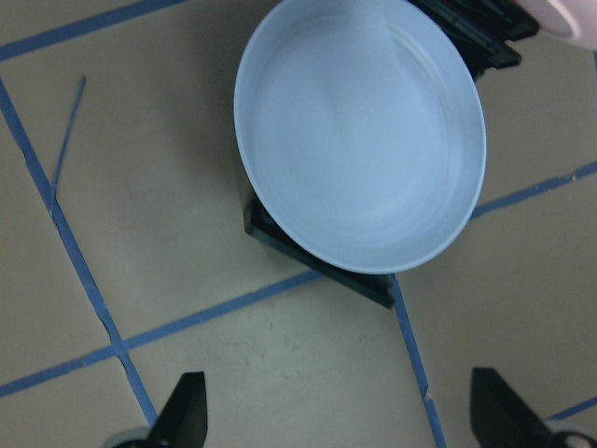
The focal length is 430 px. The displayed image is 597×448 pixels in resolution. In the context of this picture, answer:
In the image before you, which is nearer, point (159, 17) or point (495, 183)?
point (159, 17)

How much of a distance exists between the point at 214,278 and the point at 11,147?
0.171m

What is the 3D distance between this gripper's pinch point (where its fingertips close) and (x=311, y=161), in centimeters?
19.5

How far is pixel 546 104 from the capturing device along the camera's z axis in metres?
0.370

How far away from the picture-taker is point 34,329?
328mm

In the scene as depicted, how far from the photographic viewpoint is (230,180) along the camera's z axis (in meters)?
0.332

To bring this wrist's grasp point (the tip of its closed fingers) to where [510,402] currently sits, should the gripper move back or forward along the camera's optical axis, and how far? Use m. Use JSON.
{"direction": "back", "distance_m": 0.039}

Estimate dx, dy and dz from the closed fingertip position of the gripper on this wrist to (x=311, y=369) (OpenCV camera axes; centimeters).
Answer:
(-0.4, 6.5, 20.9)

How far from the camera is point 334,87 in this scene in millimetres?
319

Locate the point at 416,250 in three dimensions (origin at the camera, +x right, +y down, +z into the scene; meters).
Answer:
(0.087, 0.019, 0.327)

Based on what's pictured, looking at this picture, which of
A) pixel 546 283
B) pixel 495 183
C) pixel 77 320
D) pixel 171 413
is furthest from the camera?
pixel 546 283

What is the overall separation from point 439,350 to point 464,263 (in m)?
0.082

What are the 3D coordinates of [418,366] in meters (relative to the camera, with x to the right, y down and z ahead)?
(0.105, 0.126, 0.389)

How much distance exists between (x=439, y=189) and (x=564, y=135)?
0.138 m

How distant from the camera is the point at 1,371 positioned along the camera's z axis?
1.076 feet

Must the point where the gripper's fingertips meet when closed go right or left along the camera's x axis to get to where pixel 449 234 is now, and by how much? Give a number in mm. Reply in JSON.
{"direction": "right", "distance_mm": 98}

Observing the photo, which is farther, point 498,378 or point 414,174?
point 414,174

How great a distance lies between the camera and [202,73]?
0.317 metres

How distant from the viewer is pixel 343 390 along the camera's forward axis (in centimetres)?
37.9

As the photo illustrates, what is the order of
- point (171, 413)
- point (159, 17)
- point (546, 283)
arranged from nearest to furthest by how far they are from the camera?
point (171, 413) < point (159, 17) < point (546, 283)

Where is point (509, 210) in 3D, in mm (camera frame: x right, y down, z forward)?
(184, -13, 380)

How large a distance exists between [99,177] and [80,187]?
1.5 cm

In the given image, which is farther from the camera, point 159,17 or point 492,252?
point 492,252

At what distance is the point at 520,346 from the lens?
40.7 centimetres

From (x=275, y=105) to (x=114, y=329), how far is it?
213 mm

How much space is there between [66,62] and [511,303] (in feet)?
1.360

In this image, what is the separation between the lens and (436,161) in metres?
0.339
